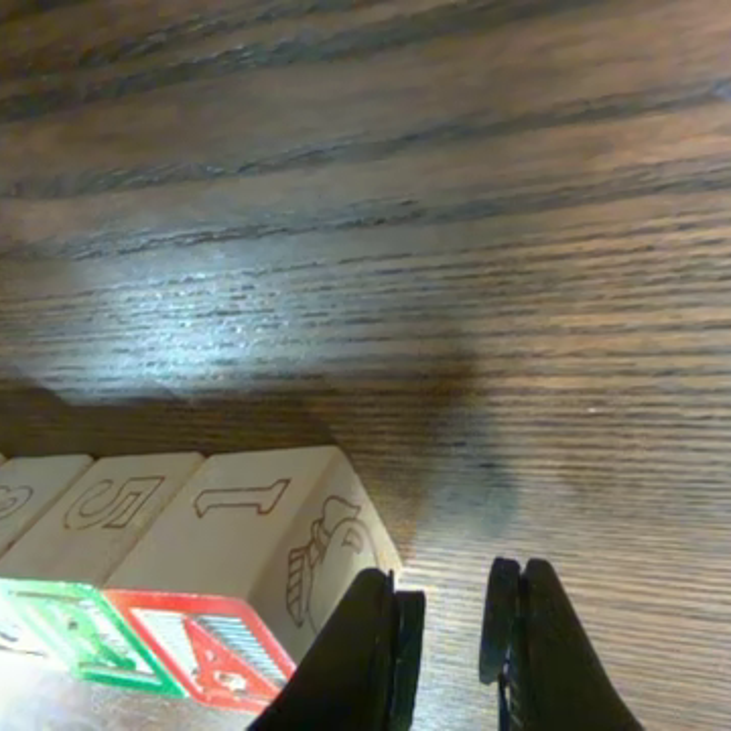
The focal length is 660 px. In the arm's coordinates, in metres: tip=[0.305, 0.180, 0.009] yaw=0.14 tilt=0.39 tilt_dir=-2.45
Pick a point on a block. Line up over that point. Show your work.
Block: pixel (228, 585)
Going straight down, the gripper lands at: (445, 514)
Offset right in the image ≈ -0.021 m
Offset up in the image ≈ 0.010 m (measured in the arm's xy plane; from this camera angle, the point appears below the landing spot)
Image right, in the arm's axes = (cos(yaw), sin(yaw)) = (cos(0.14), sin(0.14)) = (0.990, 0.140)
Image up, in the arm's axes = (-sin(yaw), cos(yaw)) = (-0.140, 0.990)
Move = offset right * image right + offset up * image up = -0.021 * (0.990, 0.140) + 0.010 * (-0.140, 0.990) = (-0.022, 0.007) m
Goal = tip + move = (0.305, 0.180) + (-0.022, 0.007) = (0.283, 0.187) m
Length of the move = sqrt((-0.022)^2 + 0.007^2) = 0.023 m
Lined up before the move (within 0.02 m)? 0.023 >= 0.02, so no
